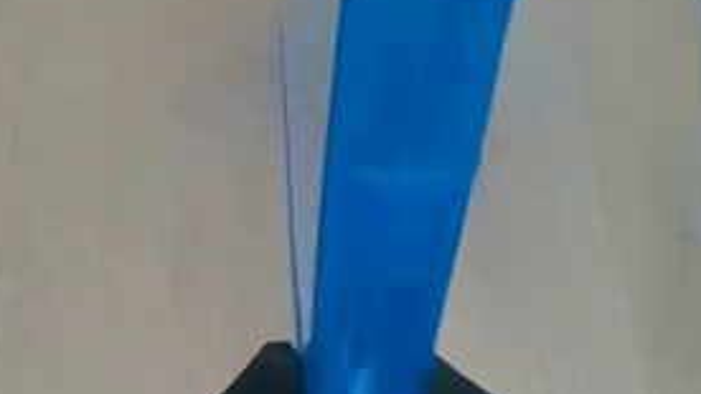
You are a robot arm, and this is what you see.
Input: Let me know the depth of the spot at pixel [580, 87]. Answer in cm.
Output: That's 20.0 centimeters.
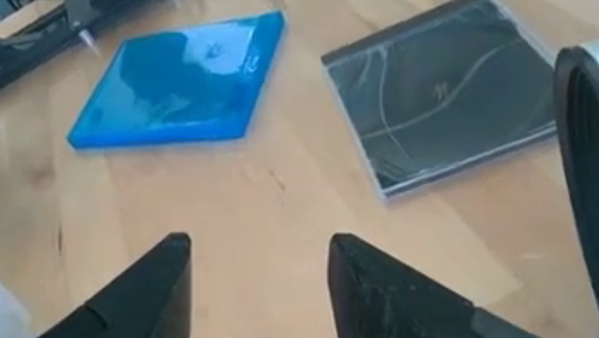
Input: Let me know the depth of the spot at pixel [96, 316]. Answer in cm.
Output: That's 6.8 centimeters.
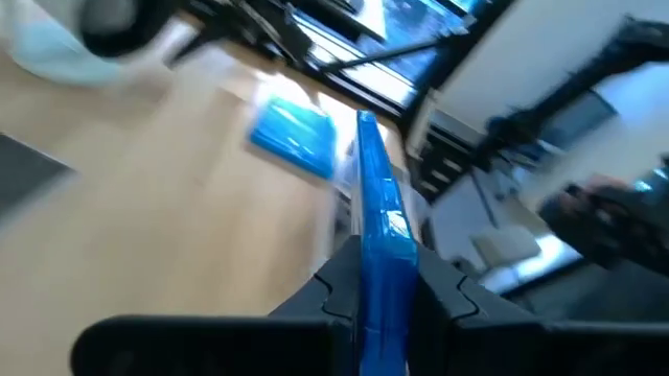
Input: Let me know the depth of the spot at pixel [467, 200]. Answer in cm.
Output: That's 270.7 centimeters.
